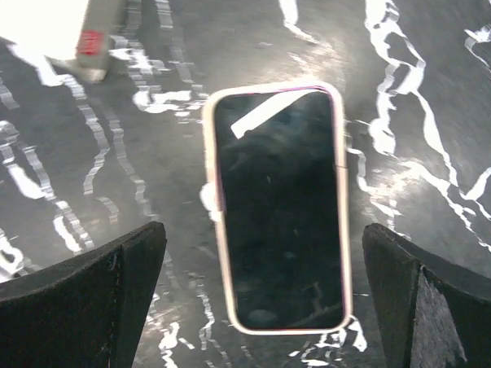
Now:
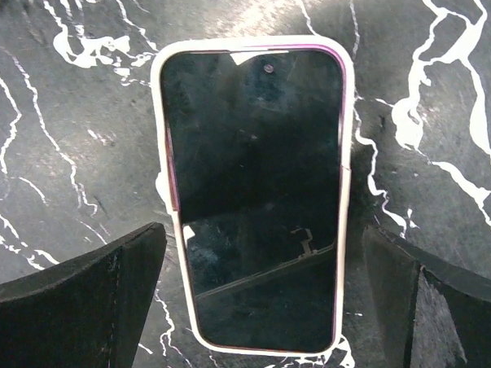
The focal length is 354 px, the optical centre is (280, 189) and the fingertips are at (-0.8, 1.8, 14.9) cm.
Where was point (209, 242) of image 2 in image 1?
[244, 234]
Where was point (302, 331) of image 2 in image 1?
[319, 309]
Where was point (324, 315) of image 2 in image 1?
[336, 293]
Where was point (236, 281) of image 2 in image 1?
[264, 266]
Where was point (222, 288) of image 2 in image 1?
[254, 274]
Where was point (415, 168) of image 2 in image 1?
[392, 168]
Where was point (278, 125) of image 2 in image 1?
[292, 141]
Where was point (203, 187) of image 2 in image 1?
[241, 191]
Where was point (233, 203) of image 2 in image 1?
[262, 201]
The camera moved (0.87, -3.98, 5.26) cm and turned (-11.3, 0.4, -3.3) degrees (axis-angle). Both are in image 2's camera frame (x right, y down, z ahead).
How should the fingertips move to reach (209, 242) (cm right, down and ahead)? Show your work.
In image 1: (244, 234)
Lens distortion: small
With the camera's turn undone = (244, 234) rotated by (11.3, -0.4, 3.3) degrees = (241, 162)
Shift in y = 162 - 242 = -80 px
Pixels from centre = 162 - 189 = -27 px
Depth = (focal length * move down - pixels from centre * move ahead) / shift = (354 * (-3.98) - (-27) * 5.26) / (-80) = (-1408.92 - (-142.02)) / (-80) = -1266.9 / (-80) = 15.8 cm
Right of the camera = (x - centre x) * depth / focal length = (209 - 280) * 15.8 / 354 = -3.2 cm
Down from the camera = (y - centre y) * depth / focal length = (242 - 189) * 15.8 / 354 = 2.4 cm
Offset = (right, down, depth) - fingertips = (-3.2, 2.4, 15.8) - (-0.8, 1.8, 14.9) = (-2.4, 0.6, 0.9) cm
Between the fingers? maybe
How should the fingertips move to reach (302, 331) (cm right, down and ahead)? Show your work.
In image 1: (319, 309)
Lens distortion: small
With the camera's turn undone = (319, 309) rotated by (11.3, -0.4, 3.3) degrees = (310, 237)
Shift in y = 237 - 331 = -94 px
Pixels from centre = 237 - 189 = 48 px
Depth = (focal length * move down - pixels from centre * move ahead) / shift = (354 * (-3.98) - 48 * 5.26) / (-94) = (-1408.92 - 252.48) / (-94) = -1661.4 / (-94) = 17.7 cm
Right of the camera = (x - centre x) * depth / focal length = (302 - 280) * 17.7 / 354 = 1.1 cm
Down from the camera = (y - centre y) * depth / focal length = (331 - 189) * 17.7 / 354 = 7.1 cm
Offset = (right, down, depth) - fingertips = (1.1, 7.1, 17.7) - (-0.8, 1.8, 14.9) = (1.9, 5.3, 2.8) cm
Between the fingers? no
